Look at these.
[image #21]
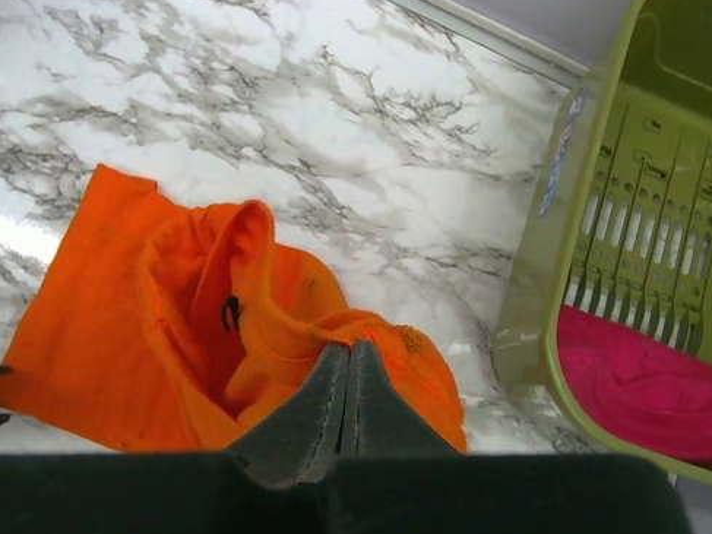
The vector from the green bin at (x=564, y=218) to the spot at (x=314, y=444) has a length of 14 in.
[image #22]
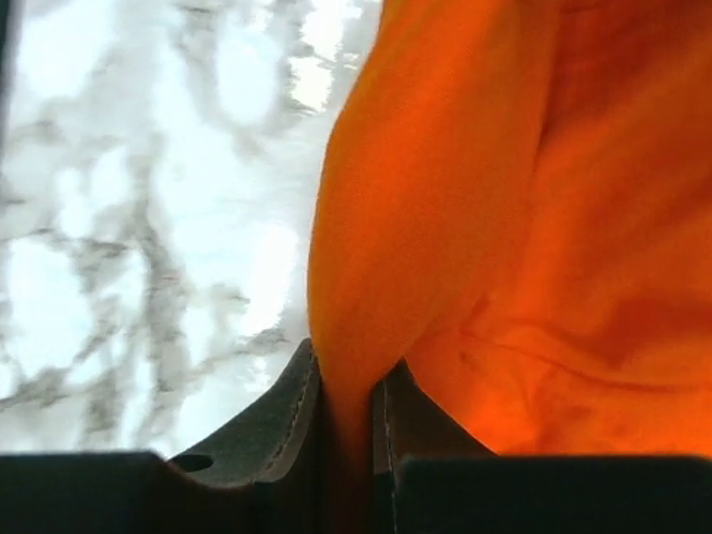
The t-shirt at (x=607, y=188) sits 7 in from the camera.
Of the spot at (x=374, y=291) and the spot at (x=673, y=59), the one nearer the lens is the spot at (x=374, y=291).
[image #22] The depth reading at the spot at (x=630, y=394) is 8 in.
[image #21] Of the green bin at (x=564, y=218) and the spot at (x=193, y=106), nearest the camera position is the green bin at (x=564, y=218).
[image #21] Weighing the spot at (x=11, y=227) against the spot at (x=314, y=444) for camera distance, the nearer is the spot at (x=314, y=444).
